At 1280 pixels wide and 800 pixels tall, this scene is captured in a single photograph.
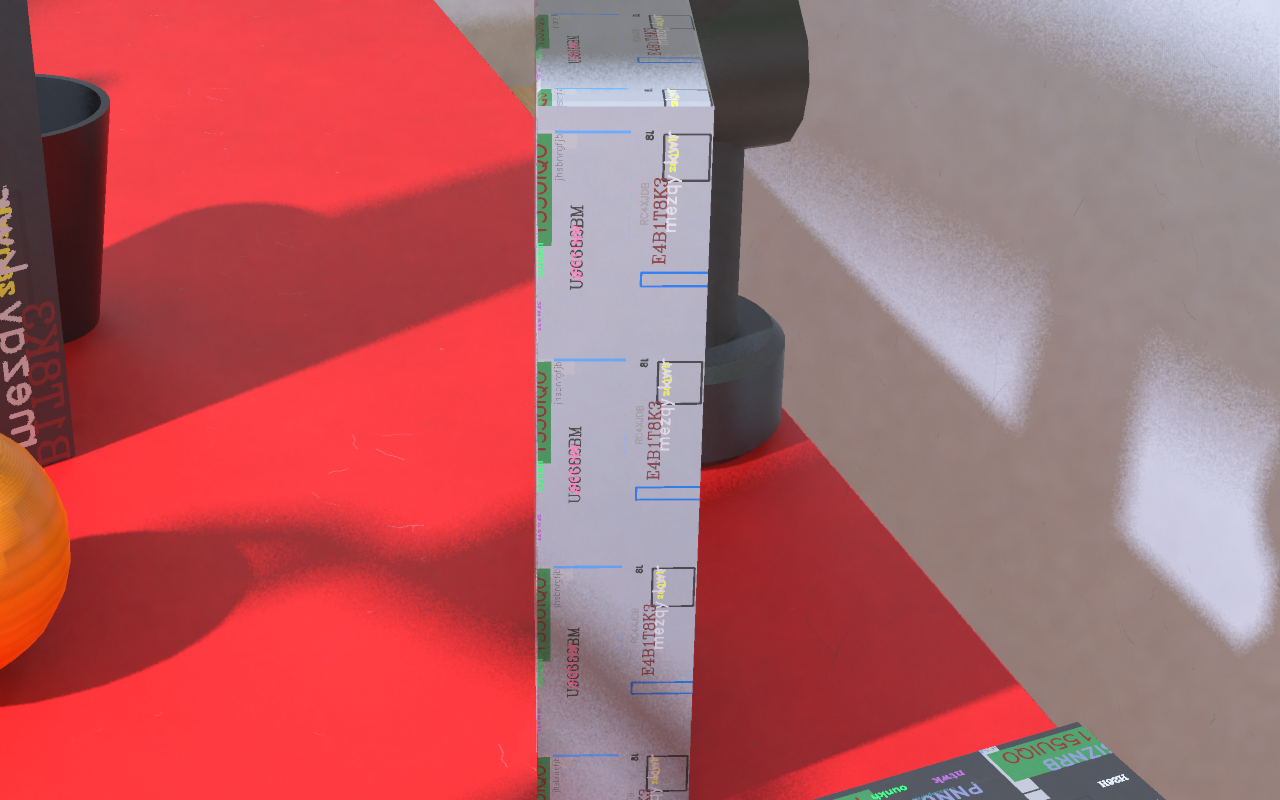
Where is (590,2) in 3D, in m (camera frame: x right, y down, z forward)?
(-0.012, -0.093, 0.519)

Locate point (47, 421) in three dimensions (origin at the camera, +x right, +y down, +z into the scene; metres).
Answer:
(-0.182, 0.007, 0.682)

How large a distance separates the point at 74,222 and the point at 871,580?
0.982ft

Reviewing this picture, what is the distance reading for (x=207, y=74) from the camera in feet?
3.36

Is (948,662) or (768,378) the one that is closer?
(948,662)

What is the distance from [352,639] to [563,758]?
98 millimetres

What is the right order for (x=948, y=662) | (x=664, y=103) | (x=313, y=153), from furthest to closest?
(x=313, y=153), (x=948, y=662), (x=664, y=103)

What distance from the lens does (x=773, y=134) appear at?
0.67 metres

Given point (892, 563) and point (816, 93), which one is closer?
point (892, 563)

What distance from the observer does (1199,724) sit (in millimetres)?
1198

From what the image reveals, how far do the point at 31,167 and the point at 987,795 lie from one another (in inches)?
13.30

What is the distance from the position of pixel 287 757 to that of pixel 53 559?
7.9cm

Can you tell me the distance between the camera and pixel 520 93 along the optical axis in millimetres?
2953

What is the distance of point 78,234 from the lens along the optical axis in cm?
75.0

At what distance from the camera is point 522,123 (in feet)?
3.20

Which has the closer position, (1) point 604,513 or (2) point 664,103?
(2) point 664,103

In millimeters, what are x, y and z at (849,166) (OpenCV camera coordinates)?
(146, -163, 1551)

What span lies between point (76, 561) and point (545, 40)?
0.24 meters

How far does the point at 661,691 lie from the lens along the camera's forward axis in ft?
1.72

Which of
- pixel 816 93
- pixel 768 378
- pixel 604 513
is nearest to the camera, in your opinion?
pixel 604 513

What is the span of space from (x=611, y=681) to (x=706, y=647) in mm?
87

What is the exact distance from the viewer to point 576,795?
1.757ft

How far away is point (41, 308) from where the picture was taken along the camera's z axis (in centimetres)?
66.6
